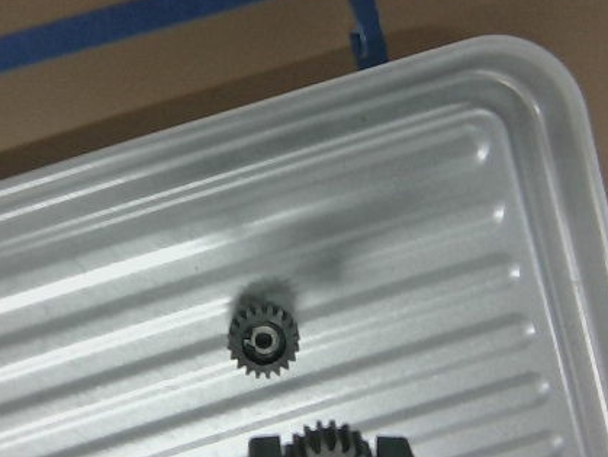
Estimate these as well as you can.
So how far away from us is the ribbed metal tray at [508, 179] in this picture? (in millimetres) around 207 mm
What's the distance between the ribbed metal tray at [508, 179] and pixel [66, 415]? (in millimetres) around 153 mm
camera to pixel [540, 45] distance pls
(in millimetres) around 205 mm
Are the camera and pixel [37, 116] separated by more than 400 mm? no
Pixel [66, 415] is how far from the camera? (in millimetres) around 203 mm
